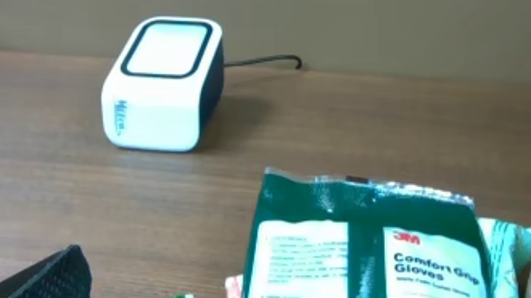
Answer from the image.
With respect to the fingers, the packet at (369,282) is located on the right.
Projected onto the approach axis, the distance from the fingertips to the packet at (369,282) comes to 5.1in.
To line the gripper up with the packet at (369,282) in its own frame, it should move 0.5in right and 5.1in down.
